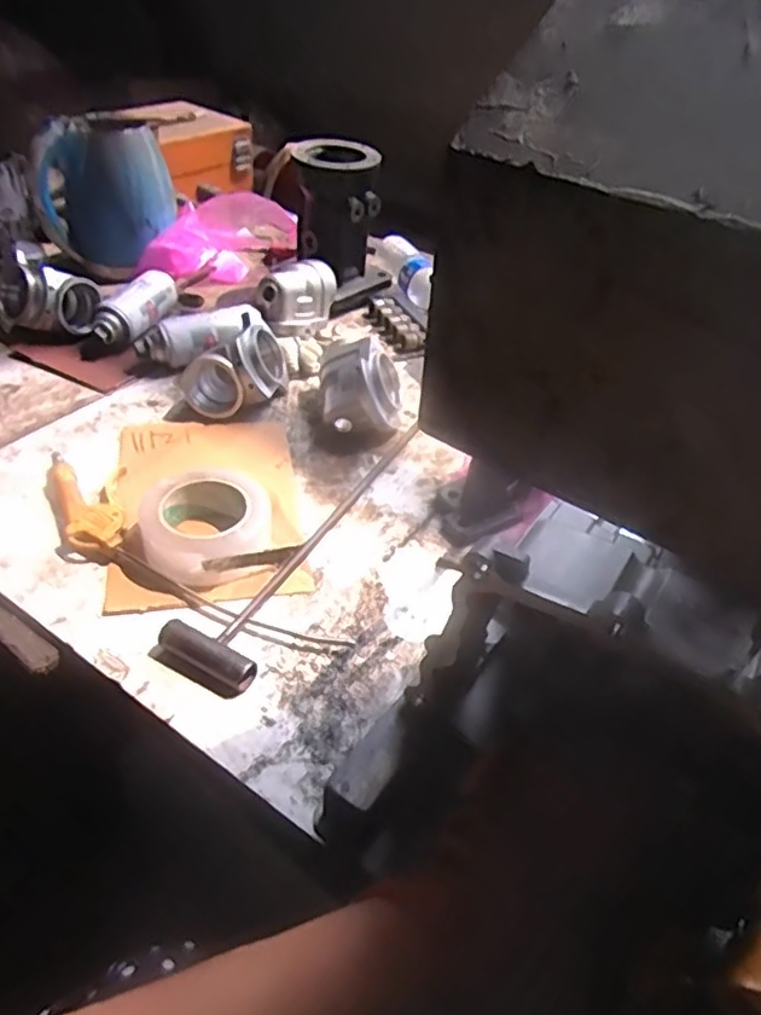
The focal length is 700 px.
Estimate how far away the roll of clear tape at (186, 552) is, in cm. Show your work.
Edge pixels: (136, 525), (272, 525)
Real span ≈ 12.9 cm
Span in pixels = 272 - 136 = 136 px
Distance from the camera = focal length × real span / span in pixels = 700 × 12.9 / 136 = 66.4 cm
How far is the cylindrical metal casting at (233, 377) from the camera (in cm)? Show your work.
Edge pixels: (188, 406), (282, 348)
Real span ≈ 13.2 cm
Span in pixels = √((282 - 188)² + (406 - 348)²) = 110 px
Distance from the camera = focal length × real span / span in pixels = 700 × 13.2 / 110 = 84.0 cm
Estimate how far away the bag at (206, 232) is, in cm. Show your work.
Edge pixels: (147, 246), (295, 245)
Real span ≈ 24.2 cm
Span in pixels = √((295 - 147)² + (246 - 245)²) = 148 px
Distance from the camera = focal length × real span / span in pixels = 700 × 24.2 / 148 = 114.5 cm
